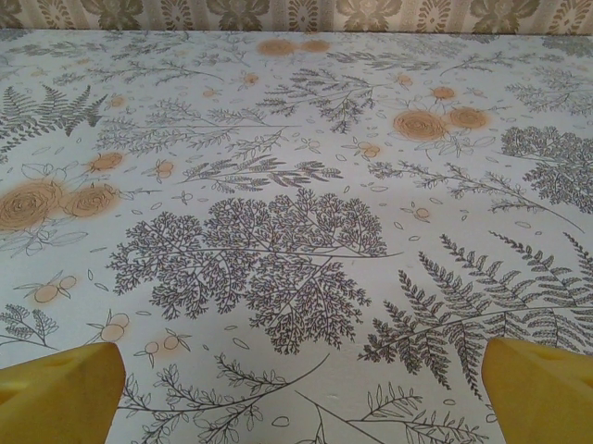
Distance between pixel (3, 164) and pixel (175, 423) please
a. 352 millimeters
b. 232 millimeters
b.
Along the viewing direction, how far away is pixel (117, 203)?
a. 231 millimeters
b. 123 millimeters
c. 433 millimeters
a.
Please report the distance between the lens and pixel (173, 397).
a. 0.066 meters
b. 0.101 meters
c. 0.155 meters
c.
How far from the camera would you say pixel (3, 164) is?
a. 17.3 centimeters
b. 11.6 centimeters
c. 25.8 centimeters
c.
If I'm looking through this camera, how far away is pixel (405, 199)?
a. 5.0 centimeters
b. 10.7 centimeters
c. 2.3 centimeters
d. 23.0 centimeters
d.
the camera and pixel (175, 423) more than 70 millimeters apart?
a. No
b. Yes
b.
